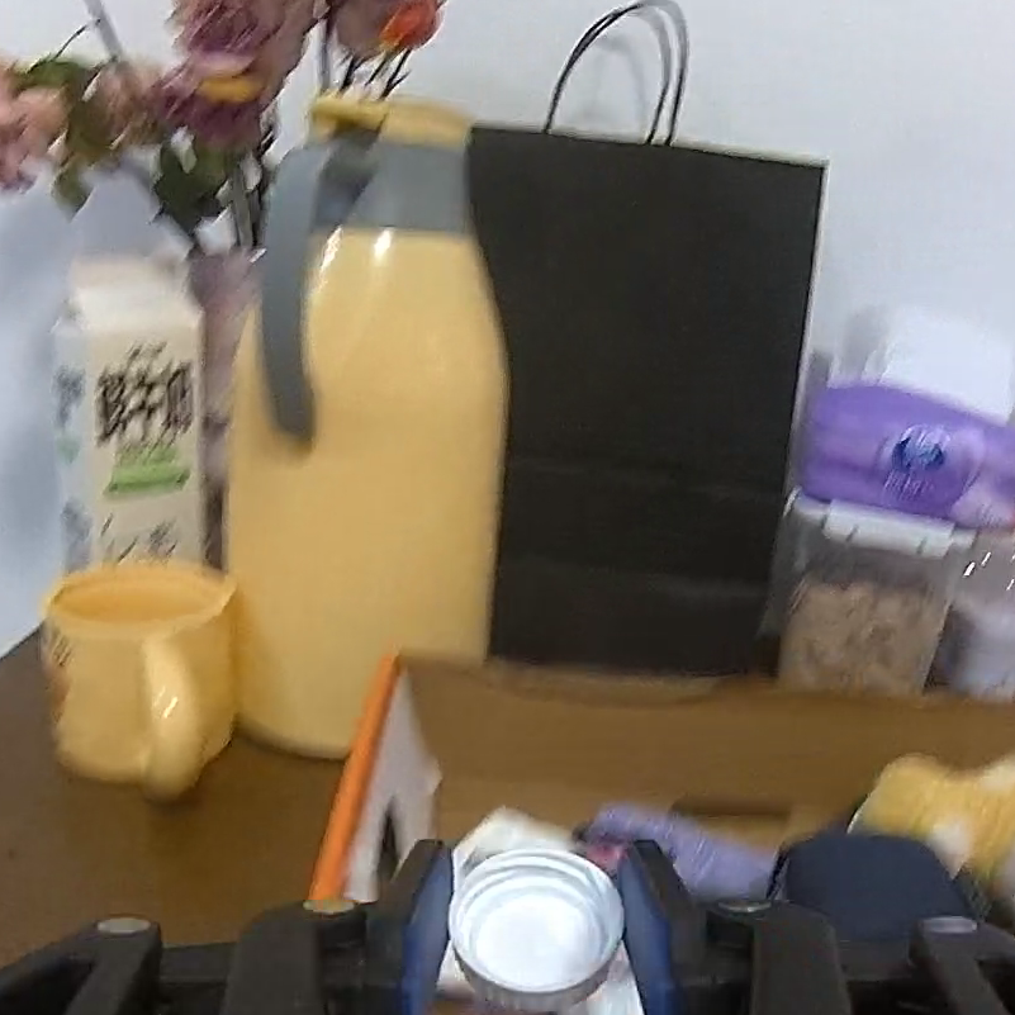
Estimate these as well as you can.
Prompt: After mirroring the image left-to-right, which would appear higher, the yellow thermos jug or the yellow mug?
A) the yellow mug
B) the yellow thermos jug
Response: B

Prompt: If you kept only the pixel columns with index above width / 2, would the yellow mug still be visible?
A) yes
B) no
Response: B

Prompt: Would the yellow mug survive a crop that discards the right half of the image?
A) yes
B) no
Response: A

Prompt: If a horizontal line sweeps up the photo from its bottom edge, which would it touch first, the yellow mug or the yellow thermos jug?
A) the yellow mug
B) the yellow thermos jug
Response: A

